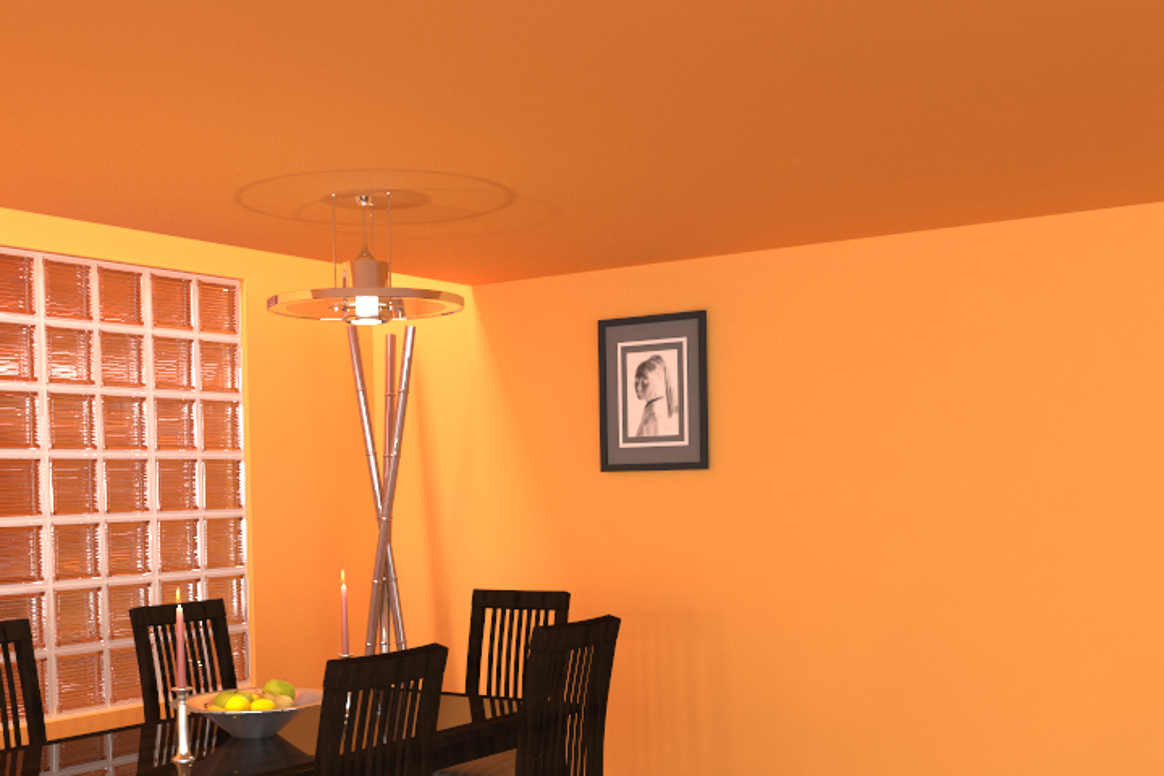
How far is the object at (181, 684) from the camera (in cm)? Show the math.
Edge pixels: (180, 604), (184, 766)
Physical size ≈ 30.1 cm
Size in pixels = √((184 − 180)² + (766 − 604)²) = 162 px
Focal length ≈ 1430 px
Depth = focal length × physical size / size in pixels = 1430 × 30.1 / 162 = 265.7 cm
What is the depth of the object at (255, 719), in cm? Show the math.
Edge pixels: (188, 711), (320, 704)
Physical size ≈ 26.8 cm
Size in pixels = √((320 − 188)² + (711 − 704)²) = 132 px
Depth = focal length × physical size / size in pixels = 1430 × 26.8 / 132 = 290.3 cm
